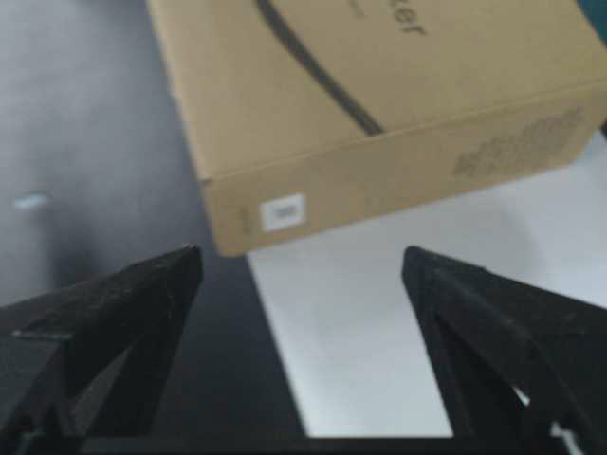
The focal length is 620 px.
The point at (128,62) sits 46.1 cm from the camera.
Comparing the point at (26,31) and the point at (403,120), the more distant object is the point at (26,31).
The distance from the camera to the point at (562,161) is 35.6 cm.
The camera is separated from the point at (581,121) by 32.0 cm.
